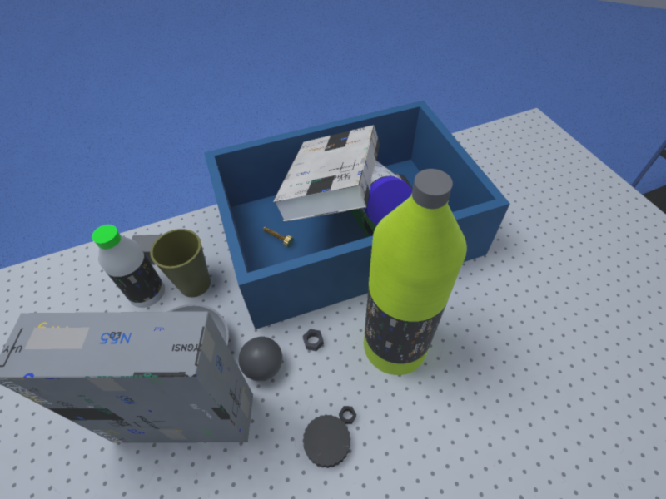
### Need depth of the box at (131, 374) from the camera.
~33.1 cm

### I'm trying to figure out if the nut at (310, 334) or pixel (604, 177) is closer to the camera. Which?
the nut at (310, 334)

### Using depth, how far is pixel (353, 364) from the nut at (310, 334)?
~7.2 cm

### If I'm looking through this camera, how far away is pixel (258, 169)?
~69.7 cm

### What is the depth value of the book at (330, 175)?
~55.4 cm

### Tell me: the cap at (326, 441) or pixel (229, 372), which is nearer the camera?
pixel (229, 372)

